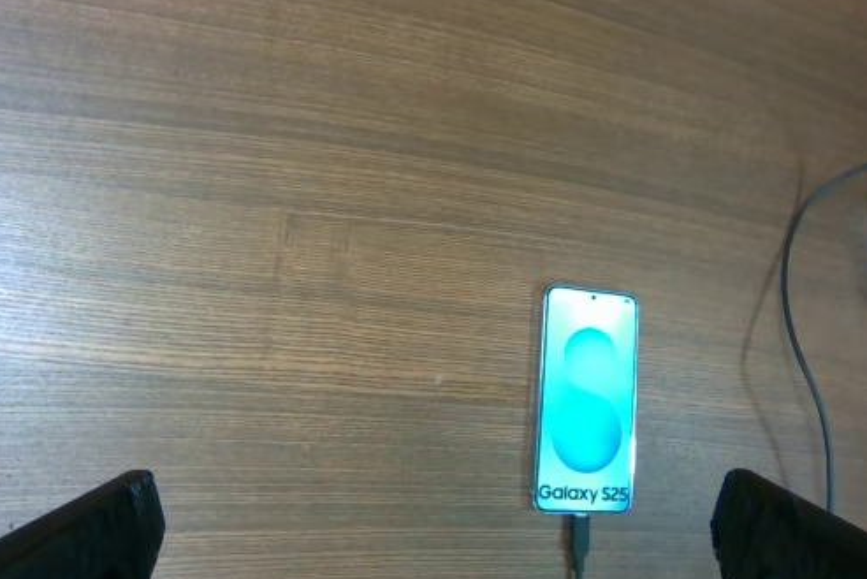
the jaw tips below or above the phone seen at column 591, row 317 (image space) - Below.
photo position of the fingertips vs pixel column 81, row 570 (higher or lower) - Higher.
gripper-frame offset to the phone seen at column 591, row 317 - 3.9 inches right; 4.3 inches down; 10.6 inches forward.
